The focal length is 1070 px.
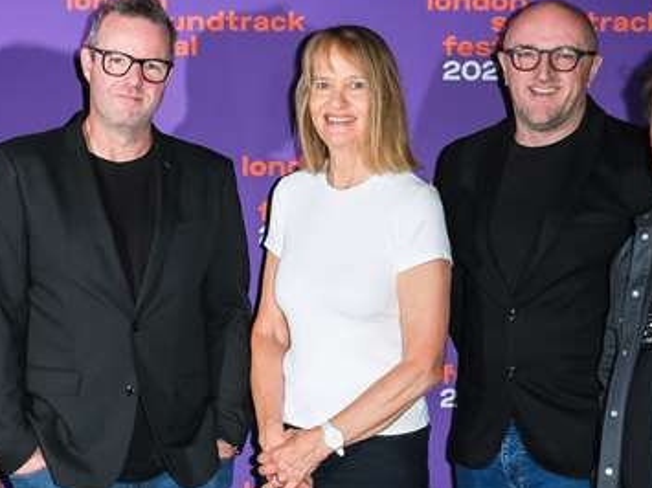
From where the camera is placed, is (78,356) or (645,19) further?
(645,19)

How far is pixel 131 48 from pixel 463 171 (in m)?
0.92

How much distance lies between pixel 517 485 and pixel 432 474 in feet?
2.39

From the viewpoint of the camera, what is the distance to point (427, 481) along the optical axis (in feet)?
8.45

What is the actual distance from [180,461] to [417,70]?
4.81 ft

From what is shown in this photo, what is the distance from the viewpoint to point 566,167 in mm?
2690

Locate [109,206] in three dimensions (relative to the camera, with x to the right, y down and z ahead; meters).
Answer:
(-0.52, -0.09, 2.57)

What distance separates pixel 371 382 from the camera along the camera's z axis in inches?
98.8

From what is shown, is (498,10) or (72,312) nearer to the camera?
(72,312)

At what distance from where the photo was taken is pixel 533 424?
2.57 metres

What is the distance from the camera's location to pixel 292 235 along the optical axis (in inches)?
104

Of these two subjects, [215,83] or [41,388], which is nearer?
[41,388]

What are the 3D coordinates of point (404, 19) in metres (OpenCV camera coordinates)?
(0.23, -0.67, 3.34)

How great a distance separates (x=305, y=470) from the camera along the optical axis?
8.12 feet

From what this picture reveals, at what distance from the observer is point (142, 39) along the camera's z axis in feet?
8.27

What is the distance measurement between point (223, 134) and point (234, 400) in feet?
3.06

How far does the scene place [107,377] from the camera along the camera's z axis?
246cm

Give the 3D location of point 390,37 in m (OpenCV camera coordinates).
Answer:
(0.19, -0.62, 3.33)

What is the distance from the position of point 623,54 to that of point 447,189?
34.9 inches

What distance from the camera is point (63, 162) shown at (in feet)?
8.32

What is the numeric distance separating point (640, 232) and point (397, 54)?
1209 mm
